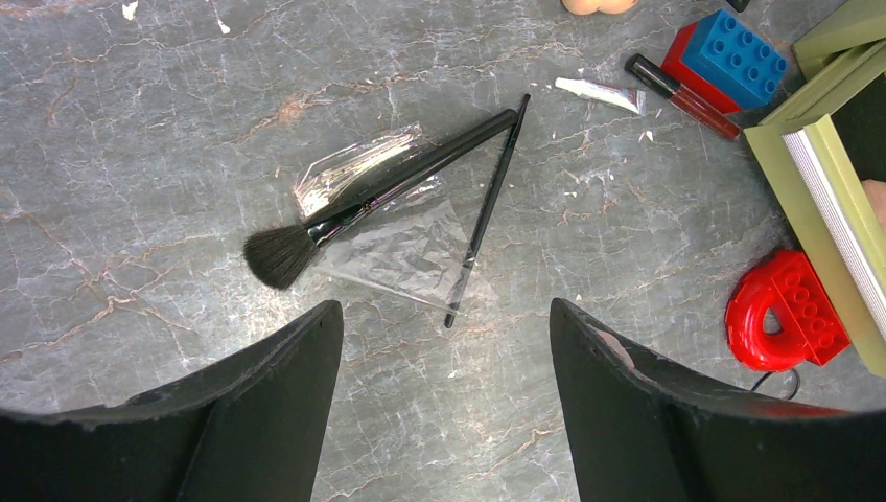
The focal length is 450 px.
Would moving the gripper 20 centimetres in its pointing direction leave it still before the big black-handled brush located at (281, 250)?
No.
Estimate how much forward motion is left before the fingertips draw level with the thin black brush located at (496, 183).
14.6 centimetres along the approach axis.
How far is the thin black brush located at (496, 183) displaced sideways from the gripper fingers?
About 3.4 centimetres right, I think.
